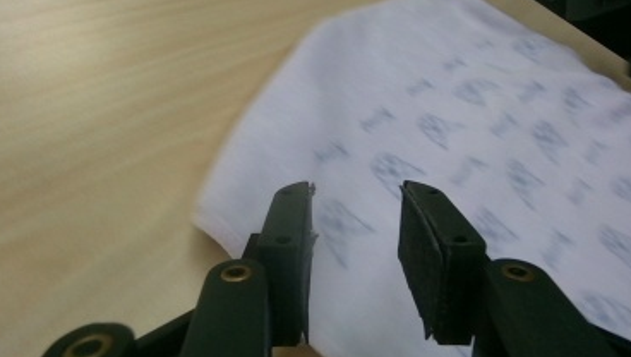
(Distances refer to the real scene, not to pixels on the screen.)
### Let me check the distance from point 309,163 to point 187,273.
about 78 mm

### Report the depth value at point 309,163.
about 186 mm

### Given 200 mm, is point 187,273 nearer the camera than that? (yes/no)
yes

